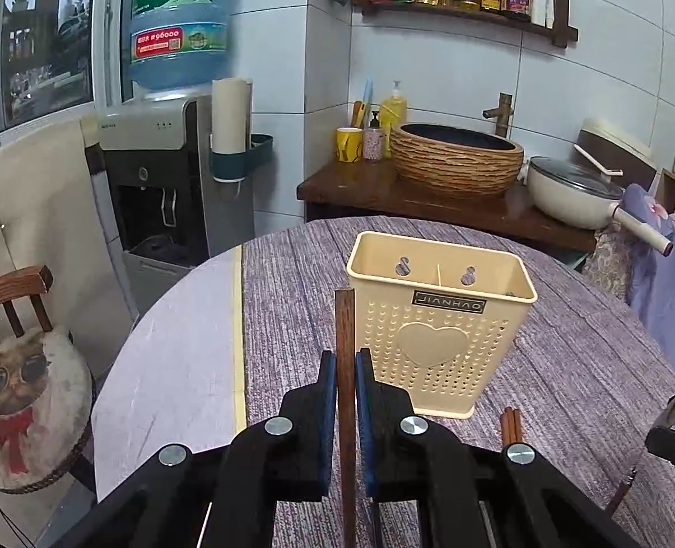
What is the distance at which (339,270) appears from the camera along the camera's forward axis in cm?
51.8

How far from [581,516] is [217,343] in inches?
15.30

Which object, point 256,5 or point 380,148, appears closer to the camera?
point 256,5

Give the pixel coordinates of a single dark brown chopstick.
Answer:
(345, 345)

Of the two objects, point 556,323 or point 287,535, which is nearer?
point 287,535

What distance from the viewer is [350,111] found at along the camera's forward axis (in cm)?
113.7

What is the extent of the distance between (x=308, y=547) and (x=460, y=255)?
270mm

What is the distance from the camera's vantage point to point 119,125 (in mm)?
638

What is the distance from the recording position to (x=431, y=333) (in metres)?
0.250

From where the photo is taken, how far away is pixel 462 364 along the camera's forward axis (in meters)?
0.265

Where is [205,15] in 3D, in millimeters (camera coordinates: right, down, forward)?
(-303, -581, 571)

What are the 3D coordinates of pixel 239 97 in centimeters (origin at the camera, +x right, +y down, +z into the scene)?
(-20.6, -36.7, 62.9)

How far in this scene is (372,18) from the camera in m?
0.936

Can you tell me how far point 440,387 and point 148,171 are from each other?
2.475ft

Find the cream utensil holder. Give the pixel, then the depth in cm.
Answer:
[443,340], 25.1 cm

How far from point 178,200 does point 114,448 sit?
2.003 ft

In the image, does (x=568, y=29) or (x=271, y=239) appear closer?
(x=271, y=239)

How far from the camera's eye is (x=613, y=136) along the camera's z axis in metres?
0.714

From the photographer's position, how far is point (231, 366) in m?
0.352
